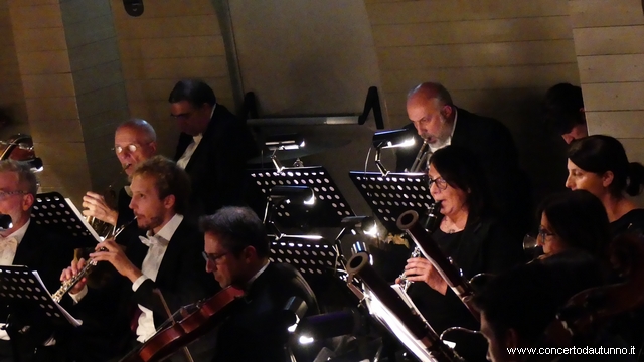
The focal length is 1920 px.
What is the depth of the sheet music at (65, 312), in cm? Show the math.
Opposite edges: (31, 272), (79, 325)
True size ≈ 31.5 cm
Size in pixels = √((79 - 31)² + (325 - 272)²) = 72 px
Distance = focal length · true size / size in pixels = 1920 · 31.5 / 72 = 840.0 cm
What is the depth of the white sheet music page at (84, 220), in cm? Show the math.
Opposite edges: (65, 198), (101, 241)
True size ≈ 28.0 cm
Size in pixels = √((101 - 65)² + (241 - 198)²) = 56 px
Distance = focal length · true size / size in pixels = 1920 · 28.0 / 56 = 960.0 cm
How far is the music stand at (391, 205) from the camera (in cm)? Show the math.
Opposite edges: (350, 177), (427, 178)
True size ≈ 34.9 cm
Size in pixels = √((427 - 350)² + (178 - 177)²) = 77 px
Distance = focal length · true size / size in pixels = 1920 · 34.9 / 77 = 870.2 cm
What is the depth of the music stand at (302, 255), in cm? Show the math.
Opposite edges: (270, 253), (336, 256)
True size ≈ 28.8 cm
Size in pixels = √((336 - 270)² + (256 - 253)²) = 66 px
Distance = focal length · true size / size in pixels = 1920 · 28.8 / 66 = 837.8 cm
